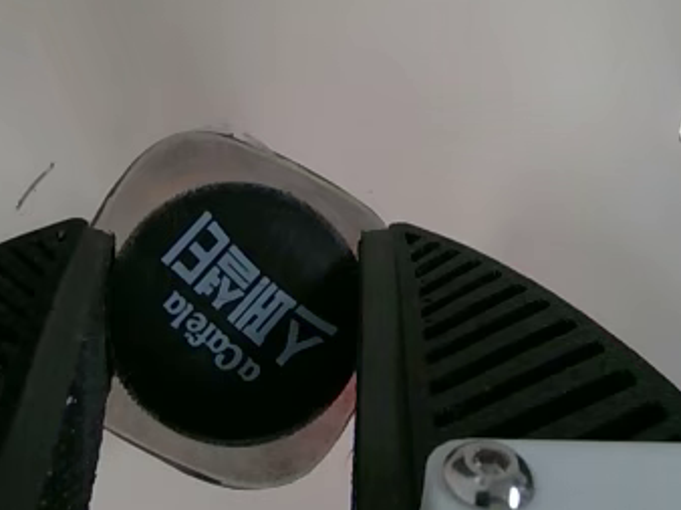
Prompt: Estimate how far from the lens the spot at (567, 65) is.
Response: 35.2 cm

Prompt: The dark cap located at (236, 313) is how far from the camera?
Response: 12.0 cm

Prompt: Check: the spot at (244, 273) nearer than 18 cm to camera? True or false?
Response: true

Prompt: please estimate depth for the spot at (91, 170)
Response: 30.8 cm

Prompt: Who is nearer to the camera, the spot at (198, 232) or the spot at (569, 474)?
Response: the spot at (569, 474)

